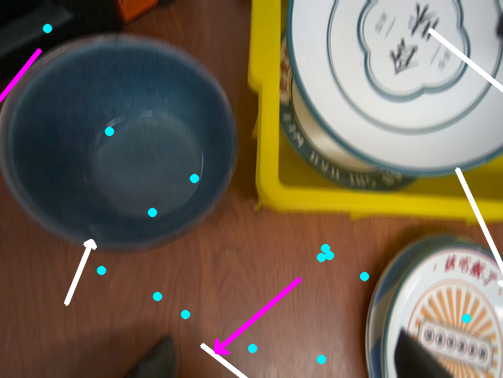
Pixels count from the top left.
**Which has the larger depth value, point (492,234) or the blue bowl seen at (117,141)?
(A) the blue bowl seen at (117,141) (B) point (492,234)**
B

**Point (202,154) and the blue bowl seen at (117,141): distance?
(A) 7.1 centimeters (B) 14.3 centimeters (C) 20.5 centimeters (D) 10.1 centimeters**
A

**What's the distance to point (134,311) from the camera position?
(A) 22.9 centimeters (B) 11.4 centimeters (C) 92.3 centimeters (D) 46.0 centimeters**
A

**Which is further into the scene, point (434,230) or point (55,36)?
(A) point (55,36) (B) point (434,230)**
B

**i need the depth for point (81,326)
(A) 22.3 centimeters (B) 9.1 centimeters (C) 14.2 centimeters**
A

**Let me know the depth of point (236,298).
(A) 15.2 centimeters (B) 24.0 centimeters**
B

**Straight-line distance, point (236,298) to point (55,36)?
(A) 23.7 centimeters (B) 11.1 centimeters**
A

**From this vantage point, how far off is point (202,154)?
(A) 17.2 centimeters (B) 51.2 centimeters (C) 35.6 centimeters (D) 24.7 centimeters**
D

